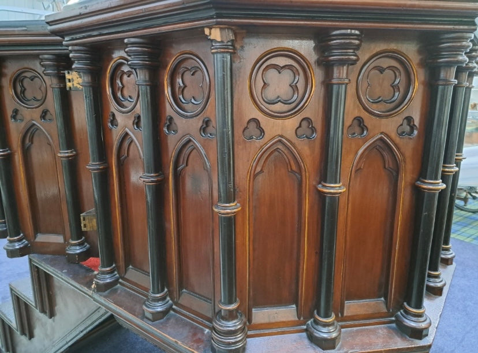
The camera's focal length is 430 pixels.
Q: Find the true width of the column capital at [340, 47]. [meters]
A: About 0.118 m.
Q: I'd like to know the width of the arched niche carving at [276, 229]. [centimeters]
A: About 16.4 cm.
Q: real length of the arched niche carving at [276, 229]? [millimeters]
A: About 542 mm.
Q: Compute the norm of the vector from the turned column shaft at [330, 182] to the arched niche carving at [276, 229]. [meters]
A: About 0.210 m.
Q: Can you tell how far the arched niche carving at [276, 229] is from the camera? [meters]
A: About 1.282 m.
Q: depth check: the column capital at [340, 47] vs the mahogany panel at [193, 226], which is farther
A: The mahogany panel.
